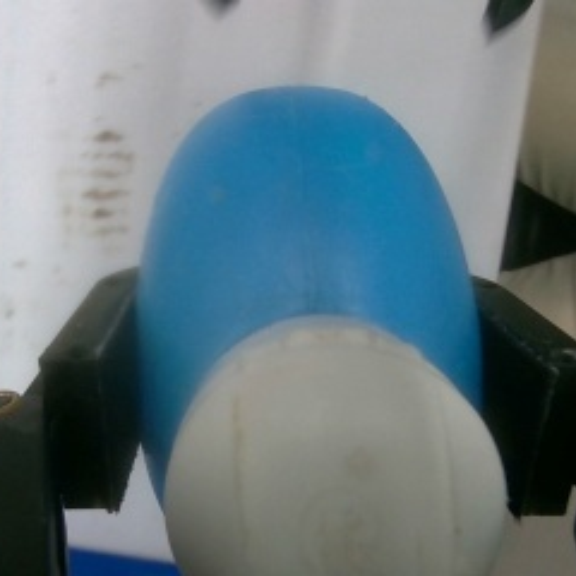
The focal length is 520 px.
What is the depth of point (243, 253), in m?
0.079
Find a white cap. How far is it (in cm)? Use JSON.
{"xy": [337, 476], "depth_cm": 5.6}
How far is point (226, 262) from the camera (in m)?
0.079
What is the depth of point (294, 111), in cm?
9.2
